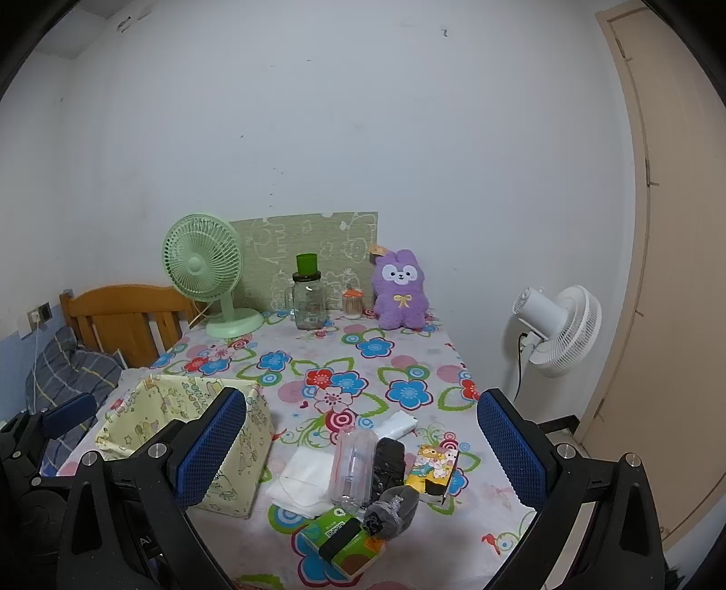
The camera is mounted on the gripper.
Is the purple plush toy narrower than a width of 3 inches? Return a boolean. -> false
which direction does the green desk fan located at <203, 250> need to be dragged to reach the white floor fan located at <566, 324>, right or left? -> right
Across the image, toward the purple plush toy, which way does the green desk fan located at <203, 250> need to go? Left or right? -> right
